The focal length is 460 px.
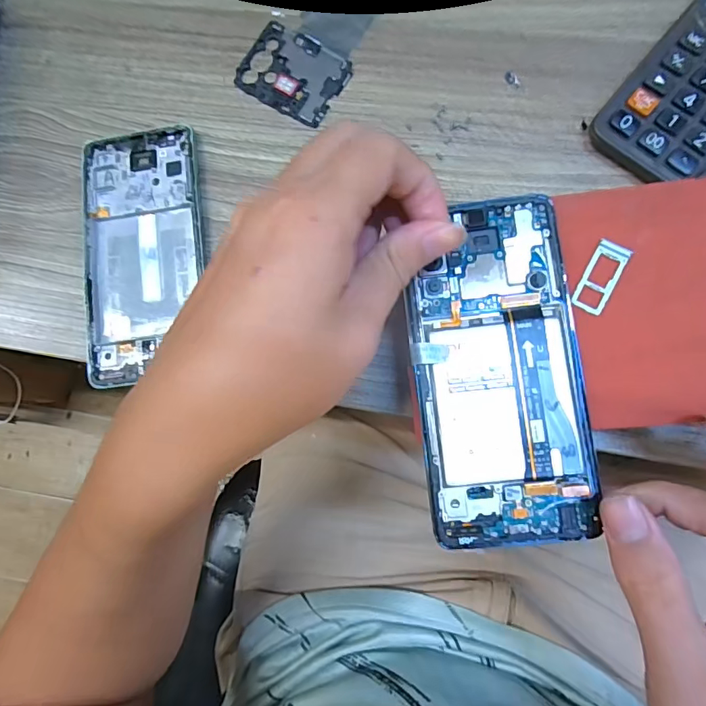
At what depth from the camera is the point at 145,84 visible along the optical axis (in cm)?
30.3

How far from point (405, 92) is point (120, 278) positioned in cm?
20.9

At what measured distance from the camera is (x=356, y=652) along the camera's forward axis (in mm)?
335

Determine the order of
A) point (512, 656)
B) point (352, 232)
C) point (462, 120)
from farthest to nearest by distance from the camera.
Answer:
point (512, 656), point (462, 120), point (352, 232)

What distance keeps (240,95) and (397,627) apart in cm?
38.2

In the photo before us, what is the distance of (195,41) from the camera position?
30.4 centimetres

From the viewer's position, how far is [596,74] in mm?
274

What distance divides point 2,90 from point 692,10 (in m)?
0.427

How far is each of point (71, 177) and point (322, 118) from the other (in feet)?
0.540

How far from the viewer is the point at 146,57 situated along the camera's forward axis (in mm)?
306

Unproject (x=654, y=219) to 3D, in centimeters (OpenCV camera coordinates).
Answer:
(14.6, -6.5, 22.4)

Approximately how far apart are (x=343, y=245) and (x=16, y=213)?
261mm

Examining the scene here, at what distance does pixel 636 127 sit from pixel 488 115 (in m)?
0.081

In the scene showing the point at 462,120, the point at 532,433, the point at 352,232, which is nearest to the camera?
the point at 352,232

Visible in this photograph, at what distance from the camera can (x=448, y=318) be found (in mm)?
219

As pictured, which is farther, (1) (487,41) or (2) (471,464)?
(1) (487,41)

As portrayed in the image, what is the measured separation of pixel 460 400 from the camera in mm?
214

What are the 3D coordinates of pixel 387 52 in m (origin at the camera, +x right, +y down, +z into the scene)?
(0.022, -0.190, 0.292)

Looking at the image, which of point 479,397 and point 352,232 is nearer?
point 352,232

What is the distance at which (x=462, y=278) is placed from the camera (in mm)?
220

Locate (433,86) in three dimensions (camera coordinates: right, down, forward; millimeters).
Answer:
(50, -166, 288)

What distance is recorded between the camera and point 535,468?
0.672 feet
